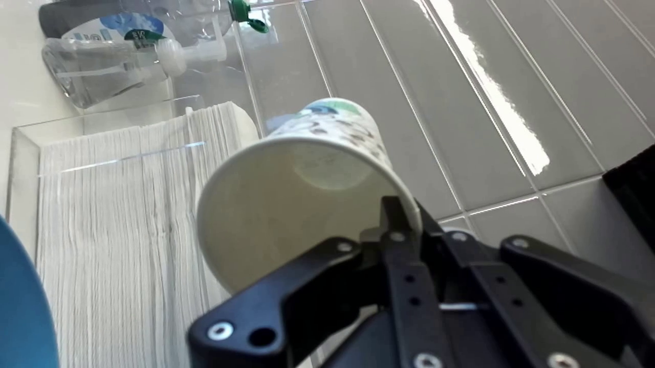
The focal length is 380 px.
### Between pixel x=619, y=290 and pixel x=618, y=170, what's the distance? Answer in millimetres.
The vector from pixel x=619, y=290 to pixel x=618, y=170 has a length of 431 mm.

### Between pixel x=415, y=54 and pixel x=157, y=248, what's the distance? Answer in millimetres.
The vector from pixel x=415, y=54 to pixel x=157, y=248 has a length of 425 mm.

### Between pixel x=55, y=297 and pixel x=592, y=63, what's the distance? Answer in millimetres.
The vector from pixel x=55, y=297 to pixel x=592, y=63 has a length of 689 mm.

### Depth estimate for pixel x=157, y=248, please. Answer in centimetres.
The depth of pixel x=157, y=248 is 29.9 cm.

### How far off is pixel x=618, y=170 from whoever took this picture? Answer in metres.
Pixel x=618, y=170 is at a depth of 0.442 m.

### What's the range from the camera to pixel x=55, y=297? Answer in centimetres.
From the lens, pixel x=55, y=297 is about 27.9 cm away.

